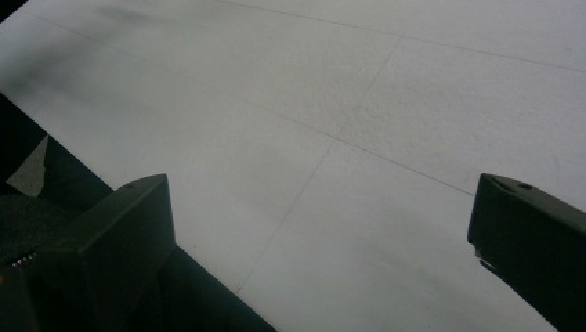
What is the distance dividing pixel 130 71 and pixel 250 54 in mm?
132

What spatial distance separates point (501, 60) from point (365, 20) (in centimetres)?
9.8

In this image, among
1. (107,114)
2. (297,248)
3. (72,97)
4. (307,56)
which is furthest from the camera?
(72,97)

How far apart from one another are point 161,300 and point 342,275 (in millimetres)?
116

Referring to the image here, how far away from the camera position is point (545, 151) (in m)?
0.152

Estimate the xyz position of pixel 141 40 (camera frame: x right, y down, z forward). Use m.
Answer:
(-0.158, -0.131, 0.313)

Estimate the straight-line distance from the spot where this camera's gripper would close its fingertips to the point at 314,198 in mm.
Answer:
68

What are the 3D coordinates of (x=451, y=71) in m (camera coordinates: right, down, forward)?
(0.101, -0.060, 0.189)

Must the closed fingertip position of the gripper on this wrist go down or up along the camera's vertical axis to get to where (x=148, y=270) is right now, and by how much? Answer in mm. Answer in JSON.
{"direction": "down", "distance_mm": 20}

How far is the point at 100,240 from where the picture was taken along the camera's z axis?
58mm

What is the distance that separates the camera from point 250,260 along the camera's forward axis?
174 millimetres

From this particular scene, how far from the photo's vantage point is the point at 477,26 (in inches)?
7.77

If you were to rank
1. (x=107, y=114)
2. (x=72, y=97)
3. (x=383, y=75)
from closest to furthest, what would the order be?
(x=383, y=75) → (x=107, y=114) → (x=72, y=97)

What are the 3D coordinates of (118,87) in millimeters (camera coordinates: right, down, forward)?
(-168, -75, 288)

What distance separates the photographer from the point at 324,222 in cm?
17.1

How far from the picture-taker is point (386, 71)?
0.204 m

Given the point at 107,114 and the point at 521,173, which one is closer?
the point at 521,173

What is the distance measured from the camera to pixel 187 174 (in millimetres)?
216

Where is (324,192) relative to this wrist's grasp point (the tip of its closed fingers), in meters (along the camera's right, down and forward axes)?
(0.010, 0.010, 0.066)

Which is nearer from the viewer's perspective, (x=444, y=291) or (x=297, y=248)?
(x=444, y=291)

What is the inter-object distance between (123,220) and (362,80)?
0.586ft

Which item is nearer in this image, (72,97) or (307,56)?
(307,56)

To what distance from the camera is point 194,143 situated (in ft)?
0.747

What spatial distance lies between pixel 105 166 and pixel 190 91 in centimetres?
9.2

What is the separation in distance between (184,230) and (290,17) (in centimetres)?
19.4

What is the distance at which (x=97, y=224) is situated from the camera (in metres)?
0.063

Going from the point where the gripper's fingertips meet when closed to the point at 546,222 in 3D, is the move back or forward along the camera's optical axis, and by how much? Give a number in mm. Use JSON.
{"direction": "back", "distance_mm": 47}
